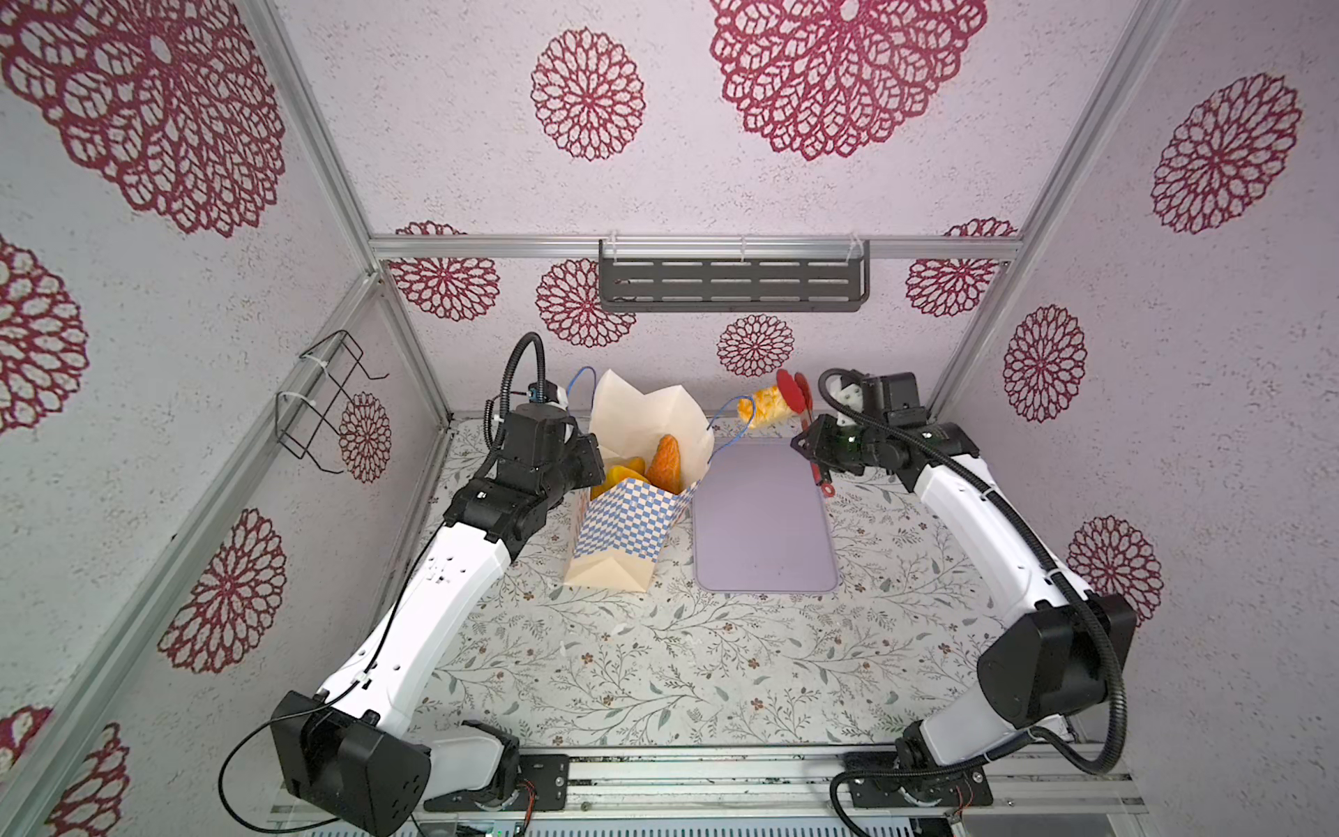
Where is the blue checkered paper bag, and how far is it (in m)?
(623, 531), 0.845 m
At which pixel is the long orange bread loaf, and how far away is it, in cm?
(664, 472), 93.4 cm
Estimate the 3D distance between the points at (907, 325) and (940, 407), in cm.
25.3
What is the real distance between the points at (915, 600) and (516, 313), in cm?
95.5
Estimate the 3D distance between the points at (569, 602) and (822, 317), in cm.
76.8
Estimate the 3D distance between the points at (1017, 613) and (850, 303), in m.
0.65
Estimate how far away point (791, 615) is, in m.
0.92
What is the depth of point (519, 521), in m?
0.52
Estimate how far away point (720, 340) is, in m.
1.14
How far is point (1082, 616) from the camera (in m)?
0.42
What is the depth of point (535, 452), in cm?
55.3
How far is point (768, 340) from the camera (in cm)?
114.0
